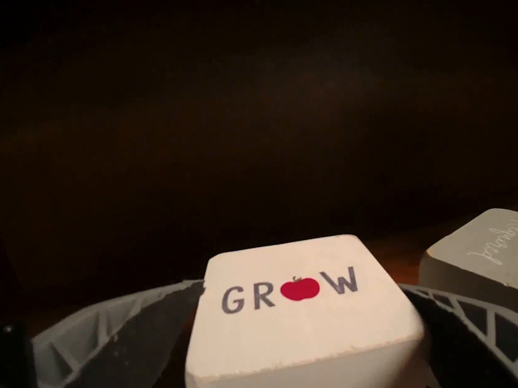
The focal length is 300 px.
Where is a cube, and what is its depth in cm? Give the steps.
Location: (309, 350)
Endpoints: (186, 382), (428, 344)
Size in the image = √((428 - 186)² + (382 - 344)²) = 245 px
Real size ≈ 7.0 cm
Depth = focal length × real size / size in the image = 300 × 7.0 / 245 = 8.6 cm
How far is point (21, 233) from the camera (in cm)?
25.4
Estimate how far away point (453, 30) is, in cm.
30.6
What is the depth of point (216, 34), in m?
0.25
